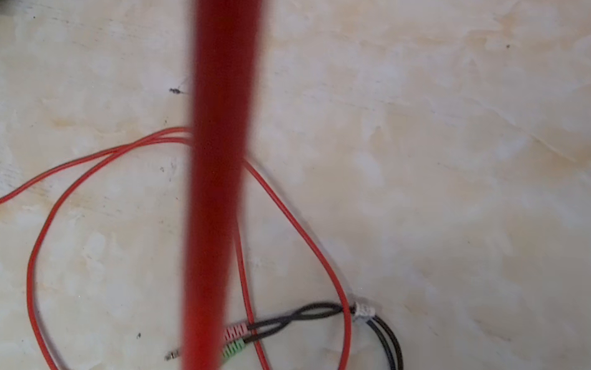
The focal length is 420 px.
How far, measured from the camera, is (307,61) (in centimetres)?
31.4

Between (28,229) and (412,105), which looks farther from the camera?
(412,105)

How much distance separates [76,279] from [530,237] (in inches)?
10.51

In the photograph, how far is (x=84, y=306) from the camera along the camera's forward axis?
0.23 meters

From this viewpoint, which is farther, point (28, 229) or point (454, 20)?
point (454, 20)

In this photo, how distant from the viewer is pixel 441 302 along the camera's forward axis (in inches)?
10.23

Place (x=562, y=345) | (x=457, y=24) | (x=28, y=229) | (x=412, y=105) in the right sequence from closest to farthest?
(x=28, y=229)
(x=562, y=345)
(x=412, y=105)
(x=457, y=24)

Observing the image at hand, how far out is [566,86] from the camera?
0.33 meters

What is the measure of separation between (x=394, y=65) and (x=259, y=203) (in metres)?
0.14

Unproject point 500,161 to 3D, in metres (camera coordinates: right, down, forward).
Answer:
(0.119, -0.013, 0.300)

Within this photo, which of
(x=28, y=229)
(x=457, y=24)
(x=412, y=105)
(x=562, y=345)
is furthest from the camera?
(x=457, y=24)

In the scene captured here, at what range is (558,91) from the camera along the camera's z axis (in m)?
0.33

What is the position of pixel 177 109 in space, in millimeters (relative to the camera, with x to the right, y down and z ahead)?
(-84, -50, 286)

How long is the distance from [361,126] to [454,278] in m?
0.10

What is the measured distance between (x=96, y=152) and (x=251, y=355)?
15.9cm

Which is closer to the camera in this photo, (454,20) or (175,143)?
(175,143)

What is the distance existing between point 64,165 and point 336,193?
0.592 ft

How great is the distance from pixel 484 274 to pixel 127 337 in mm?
205

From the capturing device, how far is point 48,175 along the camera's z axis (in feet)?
0.83

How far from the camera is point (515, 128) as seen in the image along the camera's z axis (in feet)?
1.02

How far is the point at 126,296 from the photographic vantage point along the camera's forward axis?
233 mm

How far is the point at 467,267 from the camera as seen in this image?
0.27 m

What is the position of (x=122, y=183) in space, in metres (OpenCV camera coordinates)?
(-0.115, -0.001, 0.259)
